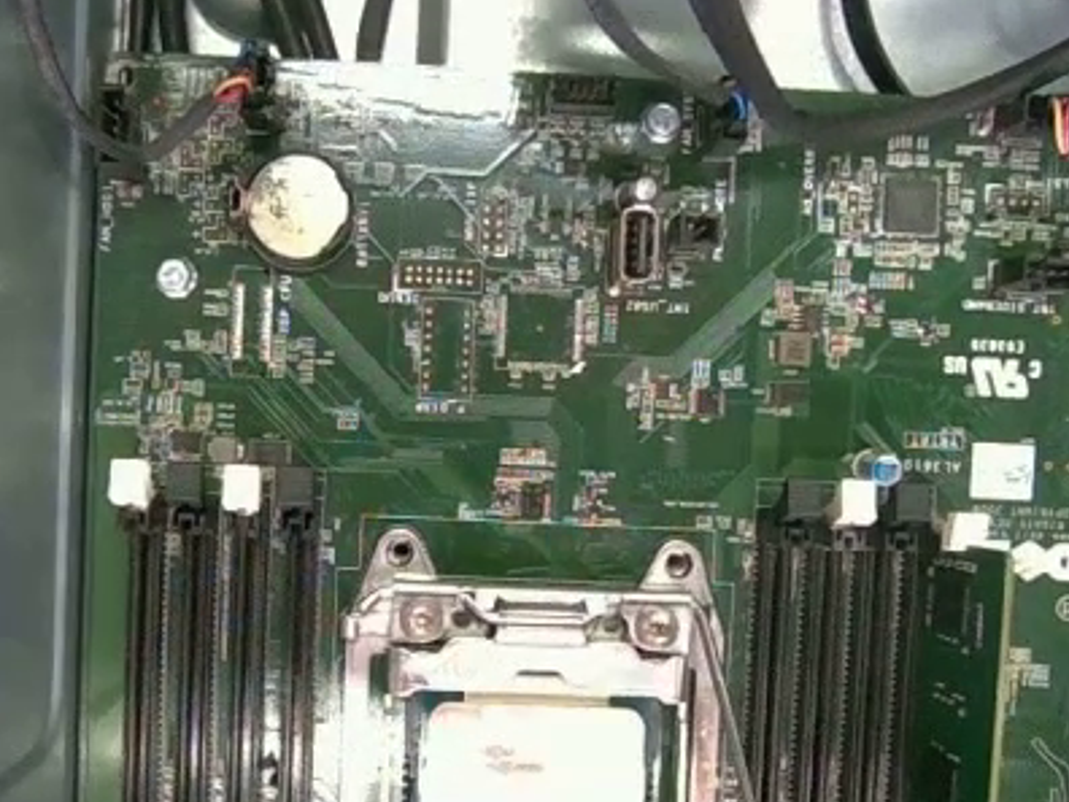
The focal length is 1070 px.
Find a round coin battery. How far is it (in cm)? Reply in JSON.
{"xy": [298, 214], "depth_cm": 20.9}
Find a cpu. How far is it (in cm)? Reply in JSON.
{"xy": [533, 773], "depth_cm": 21.2}
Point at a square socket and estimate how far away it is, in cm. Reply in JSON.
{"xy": [533, 617], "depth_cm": 21.4}
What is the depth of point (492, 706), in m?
0.212
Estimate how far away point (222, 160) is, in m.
0.214
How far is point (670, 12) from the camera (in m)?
0.230
